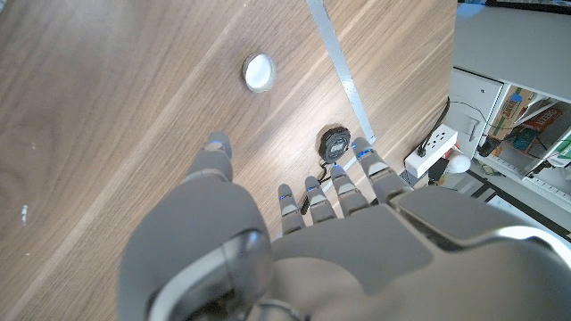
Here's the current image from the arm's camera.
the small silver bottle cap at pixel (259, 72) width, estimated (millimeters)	40
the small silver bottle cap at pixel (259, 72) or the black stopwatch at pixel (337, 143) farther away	black stopwatch
